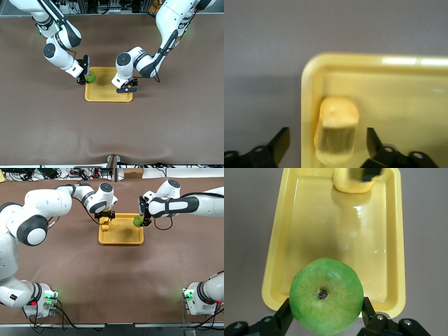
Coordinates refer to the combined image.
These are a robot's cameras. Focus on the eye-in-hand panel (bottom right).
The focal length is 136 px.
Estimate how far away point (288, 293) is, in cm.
26.8
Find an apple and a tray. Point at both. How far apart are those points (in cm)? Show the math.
Apple: at (326, 299), depth ≈ 12.3 cm
Tray: at (339, 238), depth ≈ 29.2 cm
Difference across the image ≈ 7.5 cm
Depth difference = 29.2 − 12.3 = 16.9 cm
Total distance = √(difference across the image² + depth difference²) = √(7.5² + 16.9²) = 18.5 cm
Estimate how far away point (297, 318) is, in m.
0.128
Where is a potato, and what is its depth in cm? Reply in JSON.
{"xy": [353, 183], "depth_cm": 28.5}
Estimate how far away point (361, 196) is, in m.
0.316
